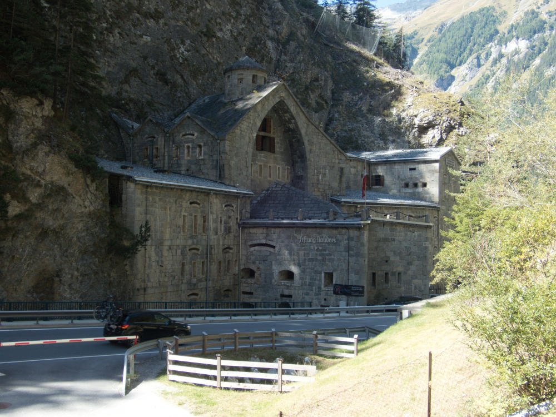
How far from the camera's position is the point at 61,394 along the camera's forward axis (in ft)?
42.9

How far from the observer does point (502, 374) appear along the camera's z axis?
32.8ft

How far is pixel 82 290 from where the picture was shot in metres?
24.3

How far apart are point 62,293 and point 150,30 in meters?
30.0

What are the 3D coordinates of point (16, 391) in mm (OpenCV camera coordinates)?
(-6824, 4789, 12945)

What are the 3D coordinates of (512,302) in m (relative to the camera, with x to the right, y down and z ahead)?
(5.00, 2.01, 10.54)

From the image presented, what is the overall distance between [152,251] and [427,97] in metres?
48.6

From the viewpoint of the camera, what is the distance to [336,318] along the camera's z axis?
2742 cm

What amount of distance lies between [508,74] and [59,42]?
31.0m

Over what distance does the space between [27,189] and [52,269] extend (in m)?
3.93

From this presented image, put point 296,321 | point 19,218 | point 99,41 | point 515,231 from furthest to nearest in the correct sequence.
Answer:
point 99,41
point 296,321
point 19,218
point 515,231

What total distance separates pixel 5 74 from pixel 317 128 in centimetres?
2506

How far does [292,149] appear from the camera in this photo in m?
42.3

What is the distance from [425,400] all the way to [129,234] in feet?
63.0

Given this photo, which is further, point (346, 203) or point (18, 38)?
point (346, 203)

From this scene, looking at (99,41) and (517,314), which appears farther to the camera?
(99,41)

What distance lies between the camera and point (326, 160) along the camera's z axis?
4334 cm

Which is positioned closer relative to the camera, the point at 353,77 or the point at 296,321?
the point at 296,321

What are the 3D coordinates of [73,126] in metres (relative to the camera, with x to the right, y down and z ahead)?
(-10.79, -4.33, 26.16)

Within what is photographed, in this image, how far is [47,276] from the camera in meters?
23.3

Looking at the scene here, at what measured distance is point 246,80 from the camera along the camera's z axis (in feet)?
131

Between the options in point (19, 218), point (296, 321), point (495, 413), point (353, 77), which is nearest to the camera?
point (495, 413)

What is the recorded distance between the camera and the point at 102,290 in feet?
82.9
